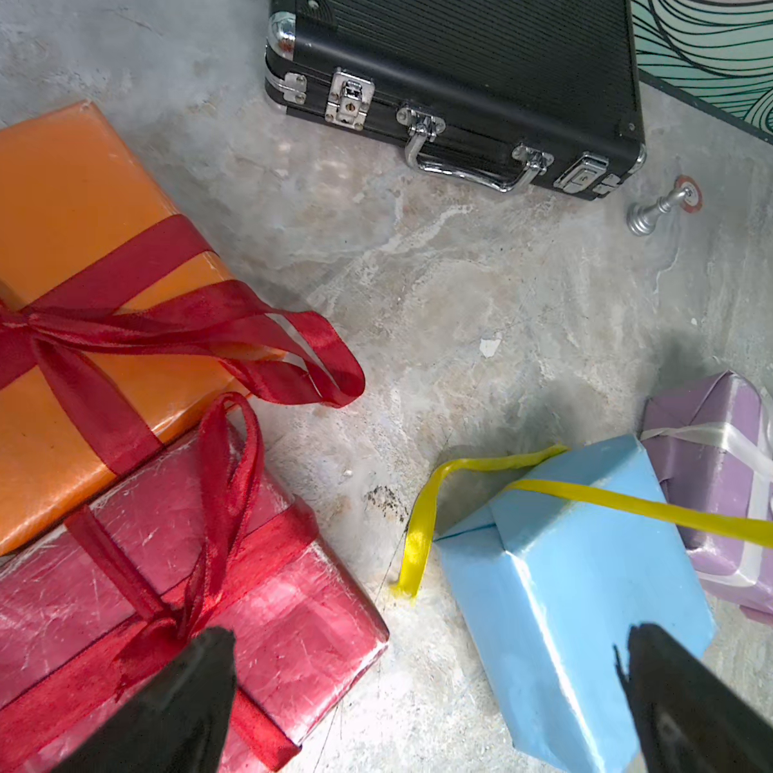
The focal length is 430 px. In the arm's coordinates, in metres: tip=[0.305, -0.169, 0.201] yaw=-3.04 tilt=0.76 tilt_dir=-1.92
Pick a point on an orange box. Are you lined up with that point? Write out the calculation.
Orange box: at (42, 174)
Going straight down, the gripper lands at: (331, 561)
Error right in the picture ≈ -0.128 m
Error up in the picture ≈ 0.154 m
Picture right, in the arm's axes = (cos(yaw), sin(yaw)) = (cos(-3.04), sin(-3.04)) = (-0.995, -0.101)
Picture up, in the arm's axes = (-sin(yaw), cos(yaw)) = (0.101, -0.995)
Move = error right × picture right + error up × picture up = -0.128 × (-0.995, -0.101) + 0.154 × (0.101, -0.995) = (0.143, -0.140) m
Goal = tip + move = (0.305, -0.169) + (0.143, -0.140) = (0.448, -0.309) m
Distance to move = √(0.143² + (-0.140)²) = 0.200 m
Lined up (within 0.02 m)? 0.200 ≥ 0.02, so no
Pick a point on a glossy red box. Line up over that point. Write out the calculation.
Glossy red box: at (288, 603)
Going straight down, the gripper lands at: (331, 561)
Error right in the picture ≈ -0.019 m
Error up in the picture ≈ -0.015 m
Picture right, in the arm's axes = (cos(yaw), sin(yaw)) = (cos(-3.04), sin(-3.04)) = (-0.995, -0.101)
Picture up, in the arm's axes = (-sin(yaw), cos(yaw)) = (0.101, -0.995)
Move = error right × picture right + error up × picture up = -0.019 × (-0.995, -0.101) + (-0.015) × (0.101, -0.995) = (0.017, 0.017) m
Goal = tip + move = (0.305, -0.169) + (0.017, 0.017) = (0.322, -0.152) m
Distance to move = √(0.017² + 0.017²) = 0.024 m
Lined up already (within 0.02 m)? 0.024 ≥ 0.02, so no
